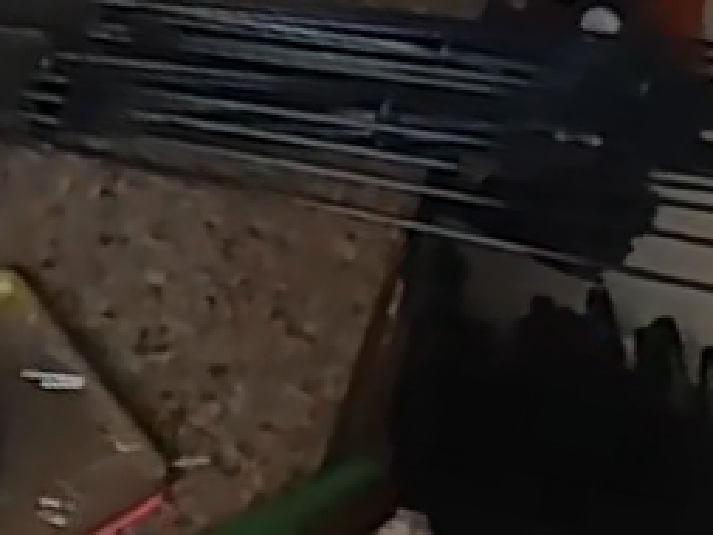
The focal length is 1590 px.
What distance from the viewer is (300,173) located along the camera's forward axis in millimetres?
627

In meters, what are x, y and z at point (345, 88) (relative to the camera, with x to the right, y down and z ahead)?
(-0.005, -0.073, 0.647)

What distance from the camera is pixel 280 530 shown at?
52.8 cm

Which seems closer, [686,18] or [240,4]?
[240,4]

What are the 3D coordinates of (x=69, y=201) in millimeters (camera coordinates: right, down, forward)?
(-113, -26, 621)

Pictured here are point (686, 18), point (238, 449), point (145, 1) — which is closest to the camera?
point (238, 449)

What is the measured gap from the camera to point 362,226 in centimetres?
61.8

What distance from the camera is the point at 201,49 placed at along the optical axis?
0.66 m

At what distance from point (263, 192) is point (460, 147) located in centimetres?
8.0

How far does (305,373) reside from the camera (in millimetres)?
572

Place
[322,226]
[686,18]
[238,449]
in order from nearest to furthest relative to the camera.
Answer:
[238,449] < [322,226] < [686,18]

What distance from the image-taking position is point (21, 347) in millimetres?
572

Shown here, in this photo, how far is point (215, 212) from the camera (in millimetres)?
623

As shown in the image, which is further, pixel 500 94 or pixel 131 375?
pixel 500 94

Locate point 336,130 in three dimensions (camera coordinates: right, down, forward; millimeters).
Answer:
(-8, -55, 635)

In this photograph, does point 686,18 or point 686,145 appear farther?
point 686,18

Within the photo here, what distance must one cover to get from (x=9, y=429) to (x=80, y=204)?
11.0 centimetres

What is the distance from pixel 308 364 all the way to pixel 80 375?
0.269 ft

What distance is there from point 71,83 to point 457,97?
0.16m

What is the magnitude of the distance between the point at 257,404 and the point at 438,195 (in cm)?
12.3

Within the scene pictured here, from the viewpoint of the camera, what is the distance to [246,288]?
23.46 inches

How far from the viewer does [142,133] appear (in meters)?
0.64

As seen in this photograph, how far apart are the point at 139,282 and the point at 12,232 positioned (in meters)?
0.06
